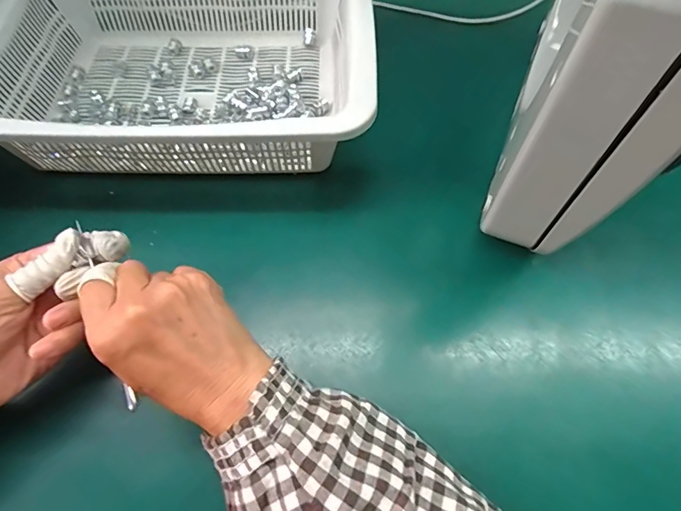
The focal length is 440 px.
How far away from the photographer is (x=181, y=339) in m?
0.227

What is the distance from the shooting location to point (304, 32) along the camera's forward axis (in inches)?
17.62

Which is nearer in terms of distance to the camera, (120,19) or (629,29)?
(629,29)

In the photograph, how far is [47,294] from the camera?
261mm

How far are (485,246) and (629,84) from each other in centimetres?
18.7

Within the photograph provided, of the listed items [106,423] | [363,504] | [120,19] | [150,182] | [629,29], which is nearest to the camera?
[629,29]

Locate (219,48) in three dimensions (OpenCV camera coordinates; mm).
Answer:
(-134, -227, 454)

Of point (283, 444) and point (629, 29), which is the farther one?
point (283, 444)

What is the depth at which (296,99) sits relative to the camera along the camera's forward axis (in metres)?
0.399

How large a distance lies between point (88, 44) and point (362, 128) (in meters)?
0.346

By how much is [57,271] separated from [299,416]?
0.165m

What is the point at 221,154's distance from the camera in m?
0.343

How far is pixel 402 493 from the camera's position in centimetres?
22.7

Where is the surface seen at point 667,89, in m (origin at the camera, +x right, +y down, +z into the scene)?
(0.144, -0.074, 0.197)

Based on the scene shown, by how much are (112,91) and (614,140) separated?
0.433 metres

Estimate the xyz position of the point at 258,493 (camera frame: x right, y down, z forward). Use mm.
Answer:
(-41, 117, 222)

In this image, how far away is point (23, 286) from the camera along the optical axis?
9.58 inches

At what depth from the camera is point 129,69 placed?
0.431 metres

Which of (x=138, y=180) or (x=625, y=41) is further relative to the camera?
(x=138, y=180)

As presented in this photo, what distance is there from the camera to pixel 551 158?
251 mm

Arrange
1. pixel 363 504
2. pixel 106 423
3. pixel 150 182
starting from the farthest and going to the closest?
1. pixel 150 182
2. pixel 106 423
3. pixel 363 504

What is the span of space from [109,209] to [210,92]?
15.2cm

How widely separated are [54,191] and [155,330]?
247 millimetres
